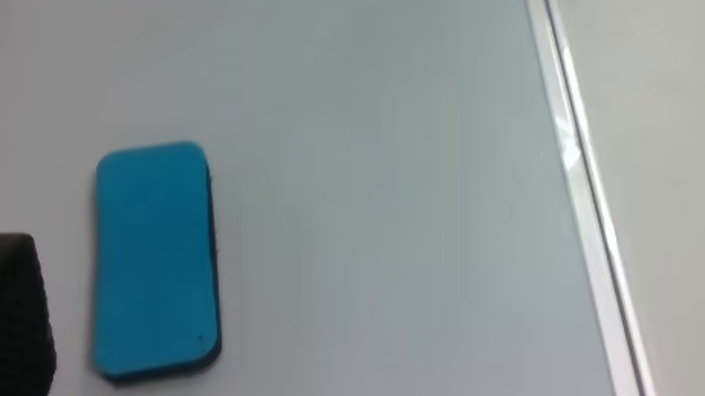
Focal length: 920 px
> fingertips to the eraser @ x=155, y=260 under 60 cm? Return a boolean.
True
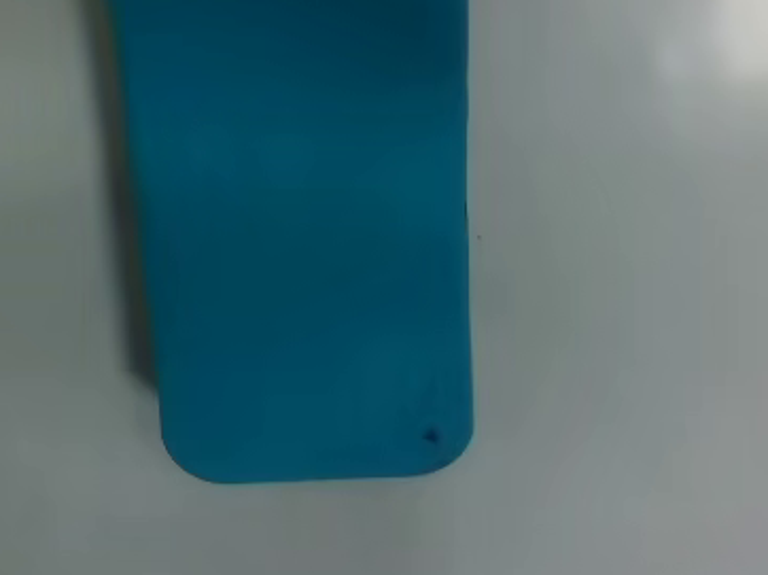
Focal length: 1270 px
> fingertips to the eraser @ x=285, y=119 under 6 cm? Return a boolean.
False
